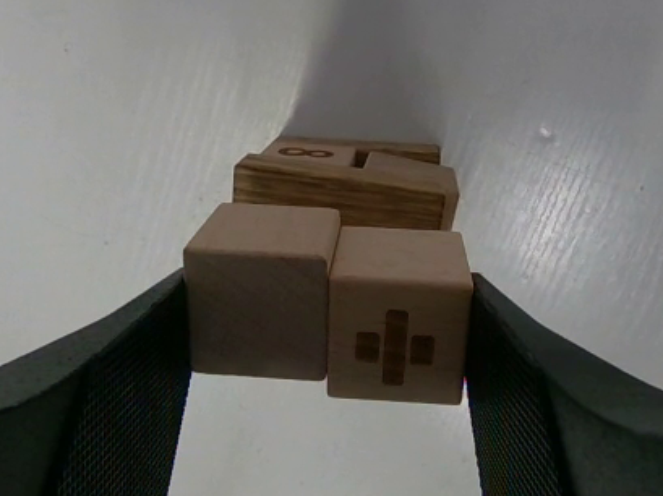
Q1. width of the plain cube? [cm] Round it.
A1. 3 cm.

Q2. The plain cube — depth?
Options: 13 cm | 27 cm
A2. 13 cm

